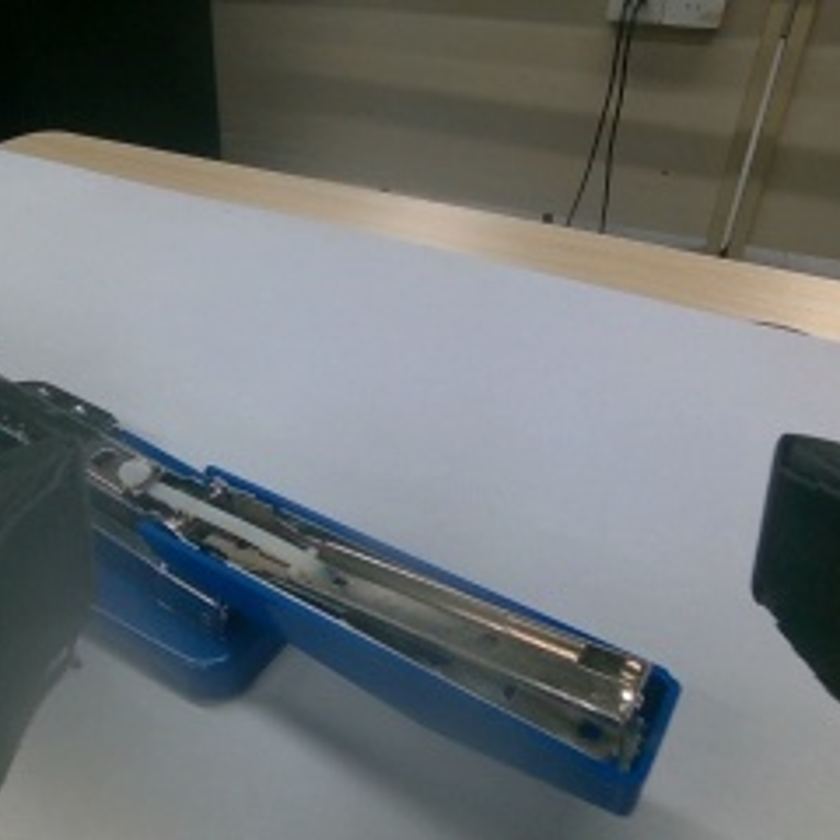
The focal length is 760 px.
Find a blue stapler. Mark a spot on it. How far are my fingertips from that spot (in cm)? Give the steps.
Where the fingertips would meet: pixel (416, 463), depth ≈ 11.2 cm
Blue stapler: pixel (236, 579), depth ≈ 16.1 cm
Ahead = object depth − fingertip depth = 16.1 − 11.2 = 4.9 cm
Right of the fingertips ≈ -3.4 cm
Down from the fingertips ≈ 2.7 cm
Straight-line distance = √(ahead² + right² + down²) = √(4.9² + (-3.4)² + 2.7²) = 6.5 cm
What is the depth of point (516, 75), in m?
1.321
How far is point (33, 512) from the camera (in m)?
0.077
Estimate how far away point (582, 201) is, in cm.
138.9
